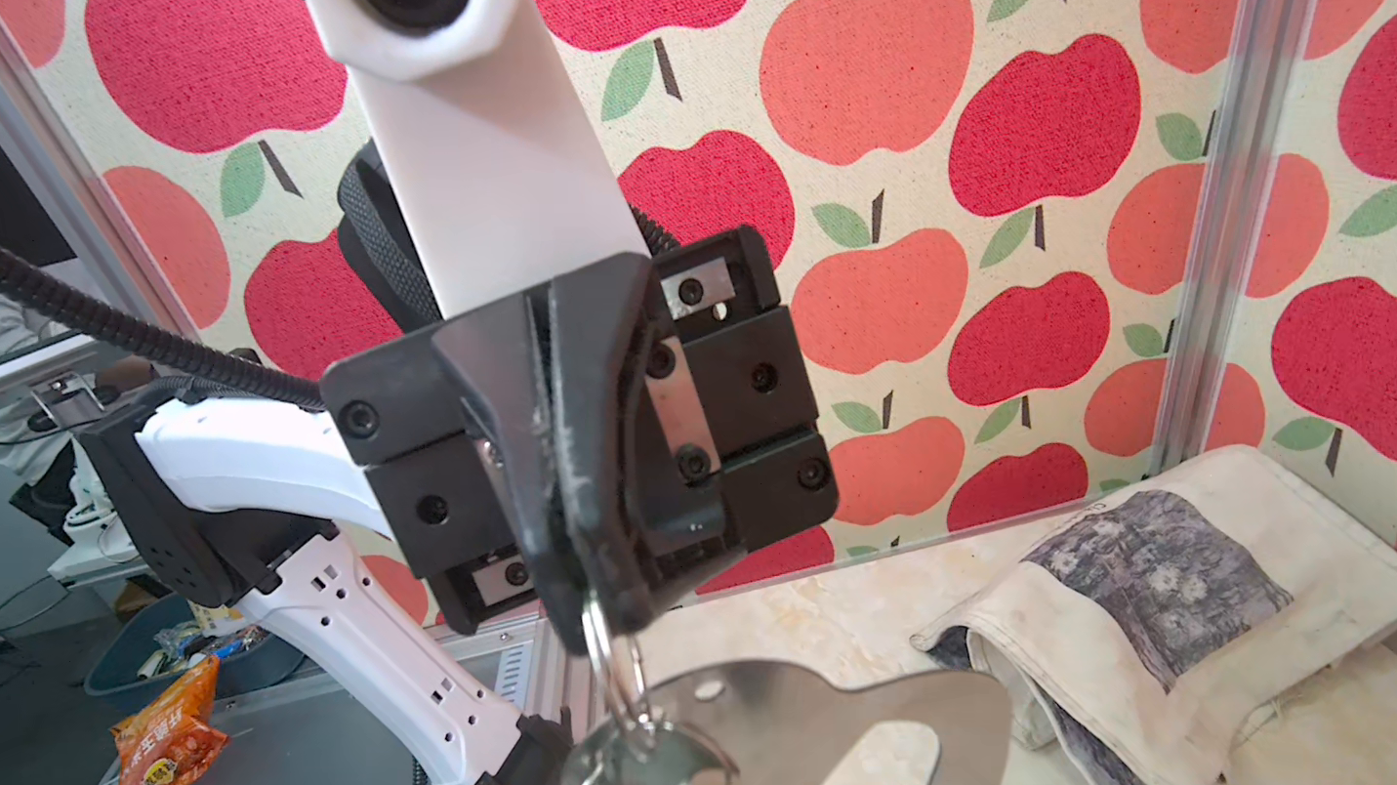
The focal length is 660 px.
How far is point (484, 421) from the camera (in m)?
0.10
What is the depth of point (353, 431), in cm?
13.2
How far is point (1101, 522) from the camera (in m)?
0.62
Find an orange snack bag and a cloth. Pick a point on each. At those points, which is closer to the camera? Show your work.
Orange snack bag: at (166, 738), depth ≈ 68.8 cm
Cloth: at (1208, 584), depth ≈ 57.0 cm
Compare the depths: 57.0 < 68.8
Closer: cloth
